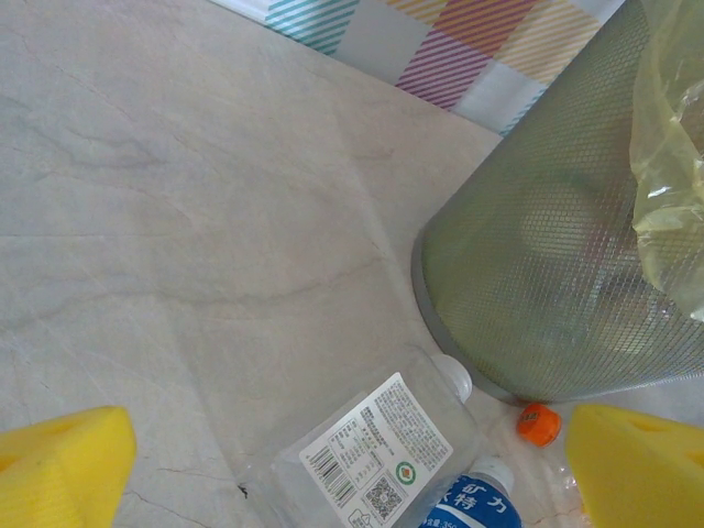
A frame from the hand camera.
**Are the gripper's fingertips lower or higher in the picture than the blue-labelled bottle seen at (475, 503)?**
The gripper's fingertips are higher in the picture.

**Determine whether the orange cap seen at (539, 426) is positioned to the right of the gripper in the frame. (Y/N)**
Y.

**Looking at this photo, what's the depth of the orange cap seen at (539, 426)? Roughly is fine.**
13 inches.

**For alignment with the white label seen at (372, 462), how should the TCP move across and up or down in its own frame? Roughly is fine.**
Right by 1 inch; down by 5 inches.

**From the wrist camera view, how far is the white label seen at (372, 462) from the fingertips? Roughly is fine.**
7 inches.

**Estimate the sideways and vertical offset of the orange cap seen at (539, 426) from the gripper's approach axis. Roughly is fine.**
It's 6 inches right and 8 inches down.

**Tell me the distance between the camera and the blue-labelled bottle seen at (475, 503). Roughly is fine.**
10 inches.

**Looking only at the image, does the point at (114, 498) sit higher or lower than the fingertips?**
The point at (114, 498) is lower in the image.

